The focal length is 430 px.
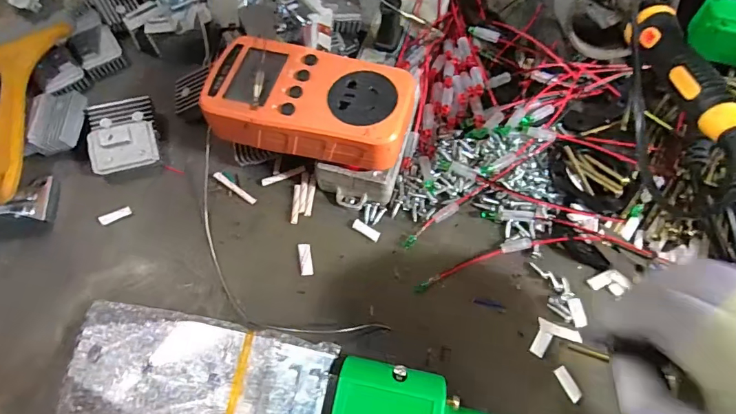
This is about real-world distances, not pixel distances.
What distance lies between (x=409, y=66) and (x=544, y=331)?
0.649 ft

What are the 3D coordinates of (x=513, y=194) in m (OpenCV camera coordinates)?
(0.100, -0.008, 0.306)

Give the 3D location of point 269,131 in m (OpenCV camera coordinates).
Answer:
(-0.061, -0.046, 0.261)

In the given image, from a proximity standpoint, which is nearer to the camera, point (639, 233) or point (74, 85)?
point (639, 233)

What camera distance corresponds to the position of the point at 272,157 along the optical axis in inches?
12.29

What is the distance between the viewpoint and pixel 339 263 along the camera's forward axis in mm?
281

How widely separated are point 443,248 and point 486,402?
9.7 centimetres

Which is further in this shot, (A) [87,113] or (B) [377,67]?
(A) [87,113]

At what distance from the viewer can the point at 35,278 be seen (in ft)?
0.880

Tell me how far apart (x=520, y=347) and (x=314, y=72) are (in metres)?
0.212

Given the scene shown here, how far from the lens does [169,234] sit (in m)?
0.285

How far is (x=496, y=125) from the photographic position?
1.005 feet

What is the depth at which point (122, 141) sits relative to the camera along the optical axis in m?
0.297

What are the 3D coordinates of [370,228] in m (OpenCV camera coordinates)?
(0.001, 0.015, 0.293)

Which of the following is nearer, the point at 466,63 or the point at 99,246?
the point at 99,246

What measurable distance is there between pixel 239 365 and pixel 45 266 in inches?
6.51

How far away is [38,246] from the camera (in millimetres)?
279

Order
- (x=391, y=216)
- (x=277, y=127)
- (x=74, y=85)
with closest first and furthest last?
(x=277, y=127), (x=391, y=216), (x=74, y=85)

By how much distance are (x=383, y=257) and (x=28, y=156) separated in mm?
267

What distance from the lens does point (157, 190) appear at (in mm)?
303

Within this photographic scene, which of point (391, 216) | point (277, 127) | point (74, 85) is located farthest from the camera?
point (74, 85)

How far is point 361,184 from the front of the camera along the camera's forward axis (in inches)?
11.31

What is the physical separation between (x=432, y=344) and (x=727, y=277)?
0.142 meters
